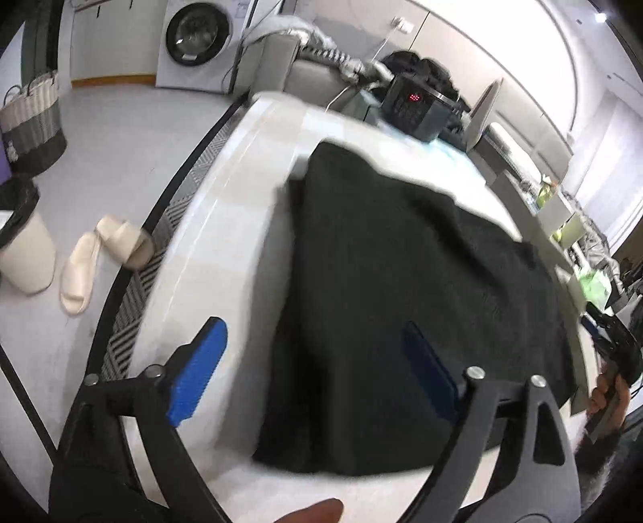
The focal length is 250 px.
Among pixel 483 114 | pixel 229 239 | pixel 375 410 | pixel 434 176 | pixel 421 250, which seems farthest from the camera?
pixel 483 114

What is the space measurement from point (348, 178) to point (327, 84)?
134.4 centimetres

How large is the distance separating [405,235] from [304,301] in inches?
6.19

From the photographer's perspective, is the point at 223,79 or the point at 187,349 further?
the point at 223,79

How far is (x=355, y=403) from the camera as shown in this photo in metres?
0.138

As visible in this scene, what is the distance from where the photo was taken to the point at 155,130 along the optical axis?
1027 millimetres

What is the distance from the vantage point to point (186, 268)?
170 mm

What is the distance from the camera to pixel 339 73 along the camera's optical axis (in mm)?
1259

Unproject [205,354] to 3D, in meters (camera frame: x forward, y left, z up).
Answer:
(0.079, 0.040, -0.037)

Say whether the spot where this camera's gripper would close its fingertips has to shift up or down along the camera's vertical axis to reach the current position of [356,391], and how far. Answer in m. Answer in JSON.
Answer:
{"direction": "down", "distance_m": 0.055}

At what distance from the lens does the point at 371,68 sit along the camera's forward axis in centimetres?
114.7

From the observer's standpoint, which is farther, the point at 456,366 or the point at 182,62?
the point at 182,62

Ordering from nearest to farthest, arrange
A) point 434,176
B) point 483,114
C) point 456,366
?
point 456,366
point 434,176
point 483,114

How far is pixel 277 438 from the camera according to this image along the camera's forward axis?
0.115m

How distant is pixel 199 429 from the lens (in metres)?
0.108

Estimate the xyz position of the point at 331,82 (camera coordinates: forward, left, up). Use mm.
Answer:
(1244, -97, 1040)

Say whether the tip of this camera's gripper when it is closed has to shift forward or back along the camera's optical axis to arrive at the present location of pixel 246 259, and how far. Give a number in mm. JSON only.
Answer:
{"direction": "forward", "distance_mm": 62}

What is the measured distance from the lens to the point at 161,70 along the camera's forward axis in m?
1.167

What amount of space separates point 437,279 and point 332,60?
1.641m

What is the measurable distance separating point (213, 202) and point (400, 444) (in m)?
0.253

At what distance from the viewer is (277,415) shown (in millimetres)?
125

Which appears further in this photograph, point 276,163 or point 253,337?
point 276,163

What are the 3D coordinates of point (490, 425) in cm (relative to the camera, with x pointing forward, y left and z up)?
(3.8, -4.3, -4.3)

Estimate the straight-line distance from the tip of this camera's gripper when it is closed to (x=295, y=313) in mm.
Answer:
39

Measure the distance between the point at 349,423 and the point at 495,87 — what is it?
3.067 metres

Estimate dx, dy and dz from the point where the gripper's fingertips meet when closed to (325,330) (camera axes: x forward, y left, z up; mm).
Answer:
(26, -7, -16)

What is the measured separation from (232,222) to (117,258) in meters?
0.614
